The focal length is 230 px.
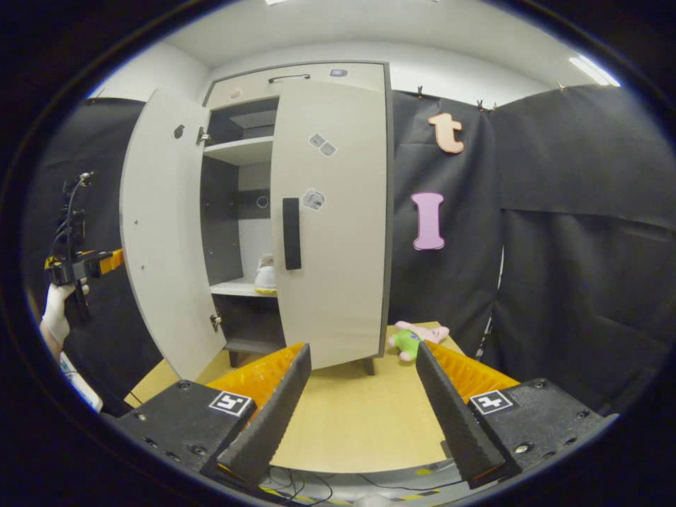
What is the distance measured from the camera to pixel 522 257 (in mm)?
832

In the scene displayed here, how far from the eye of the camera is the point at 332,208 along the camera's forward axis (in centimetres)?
46.7

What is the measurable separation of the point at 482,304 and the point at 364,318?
0.93 m

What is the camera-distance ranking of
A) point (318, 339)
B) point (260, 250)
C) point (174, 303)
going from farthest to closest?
point (260, 250)
point (318, 339)
point (174, 303)

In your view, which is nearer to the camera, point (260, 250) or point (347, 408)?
point (347, 408)

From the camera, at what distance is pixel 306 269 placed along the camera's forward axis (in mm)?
489

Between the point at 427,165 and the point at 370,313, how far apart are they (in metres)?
0.87

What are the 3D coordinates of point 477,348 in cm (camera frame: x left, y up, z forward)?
(-88.8, -70.0, 113.3)

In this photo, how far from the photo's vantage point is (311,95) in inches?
15.85

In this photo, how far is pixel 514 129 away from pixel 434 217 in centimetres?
73.6

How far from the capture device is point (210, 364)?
59.4 centimetres

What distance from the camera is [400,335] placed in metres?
0.77

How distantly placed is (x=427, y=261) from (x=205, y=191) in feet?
3.29

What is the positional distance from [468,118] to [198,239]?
4.526ft

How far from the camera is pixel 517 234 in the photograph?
2.822 ft

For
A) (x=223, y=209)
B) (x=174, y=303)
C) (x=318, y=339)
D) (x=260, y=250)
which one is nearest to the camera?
(x=174, y=303)

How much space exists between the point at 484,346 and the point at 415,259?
2.741ft

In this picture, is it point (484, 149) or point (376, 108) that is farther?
point (484, 149)

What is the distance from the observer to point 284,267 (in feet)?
1.57

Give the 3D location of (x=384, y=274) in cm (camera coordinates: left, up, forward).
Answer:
(-11.1, -5.8, 52.3)

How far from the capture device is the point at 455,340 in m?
1.13

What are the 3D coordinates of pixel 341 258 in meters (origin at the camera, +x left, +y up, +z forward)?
(-0.008, -0.011, 0.496)
